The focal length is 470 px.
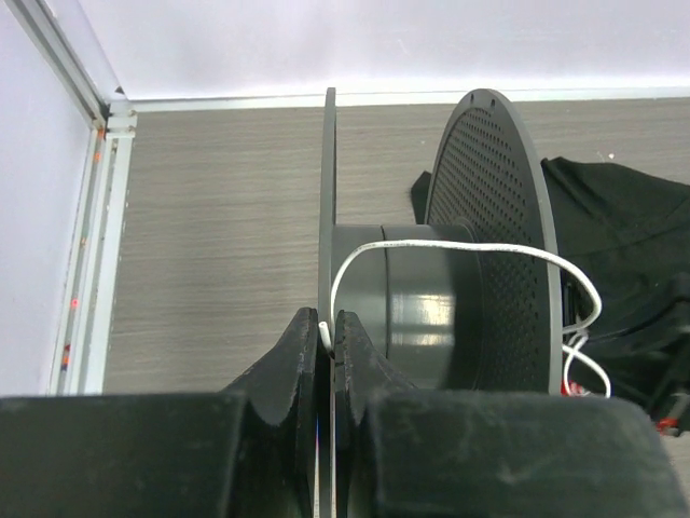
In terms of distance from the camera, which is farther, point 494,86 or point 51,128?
point 494,86

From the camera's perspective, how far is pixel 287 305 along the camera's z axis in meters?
0.588

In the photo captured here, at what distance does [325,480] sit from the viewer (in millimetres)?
108

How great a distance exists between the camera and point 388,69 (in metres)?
0.700

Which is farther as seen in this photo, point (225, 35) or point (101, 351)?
point (225, 35)

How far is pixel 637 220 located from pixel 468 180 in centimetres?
54.4

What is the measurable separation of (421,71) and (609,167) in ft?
0.999

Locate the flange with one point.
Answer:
[328,216]

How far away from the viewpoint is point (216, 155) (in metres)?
0.669

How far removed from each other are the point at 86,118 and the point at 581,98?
77.3 cm

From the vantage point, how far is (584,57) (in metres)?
0.710

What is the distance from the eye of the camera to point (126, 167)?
0.654 m

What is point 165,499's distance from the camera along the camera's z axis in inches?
1.12

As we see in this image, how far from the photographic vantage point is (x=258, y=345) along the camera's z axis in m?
0.567

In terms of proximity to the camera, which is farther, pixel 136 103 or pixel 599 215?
pixel 136 103

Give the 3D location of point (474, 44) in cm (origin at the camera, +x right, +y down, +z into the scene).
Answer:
(18.5, -30.6, 67.0)

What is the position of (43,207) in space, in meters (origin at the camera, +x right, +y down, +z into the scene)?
(-0.385, -0.065, 0.579)

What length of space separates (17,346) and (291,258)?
0.334m

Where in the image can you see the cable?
[457,246]
